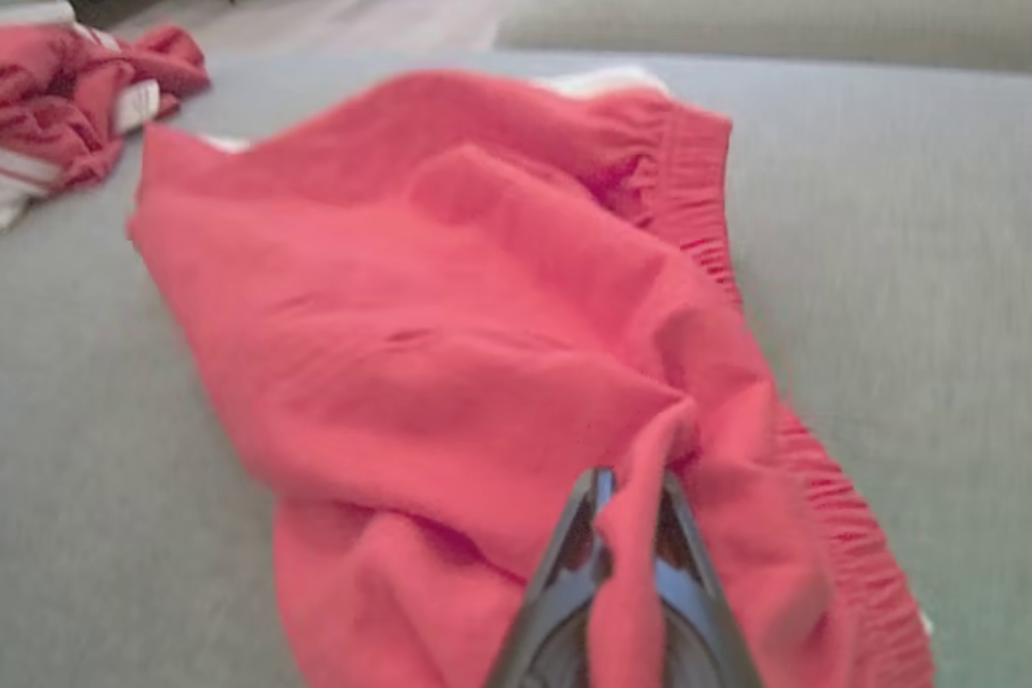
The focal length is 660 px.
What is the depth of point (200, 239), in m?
0.19
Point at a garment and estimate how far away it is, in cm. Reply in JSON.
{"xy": [445, 274], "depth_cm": 17.8}
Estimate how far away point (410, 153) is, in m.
0.21
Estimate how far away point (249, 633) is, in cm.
17.2
